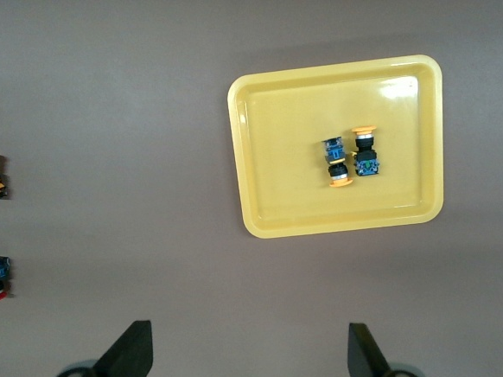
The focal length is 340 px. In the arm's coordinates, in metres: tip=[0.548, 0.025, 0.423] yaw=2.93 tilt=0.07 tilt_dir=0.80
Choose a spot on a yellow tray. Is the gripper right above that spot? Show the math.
Yellow tray: pixel (283, 111)
Going straight down, the gripper lands at: (276, 199)
Error right in the picture: about 0.015 m
Error up in the picture: about 0.148 m
Picture right, in the arm's axes = (cos(yaw), sin(yaw)) = (cos(2.93), sin(2.93)) = (-0.978, 0.210)
Picture up, in the arm's axes = (-sin(yaw), cos(yaw)) = (-0.210, -0.978)
Move = error right * picture right + error up * picture up = 0.015 * (-0.978, 0.210) + 0.148 * (-0.210, -0.978) = (-0.046, -0.142) m
New position = tip + move = (0.548, 0.025) + (-0.046, -0.142) = (0.502, -0.117) m
Length of the move = sqrt((-0.046)^2 + (-0.142)^2) = 0.149 m
Lined up (within 0.02 m)? 0.149 >= 0.02, so no
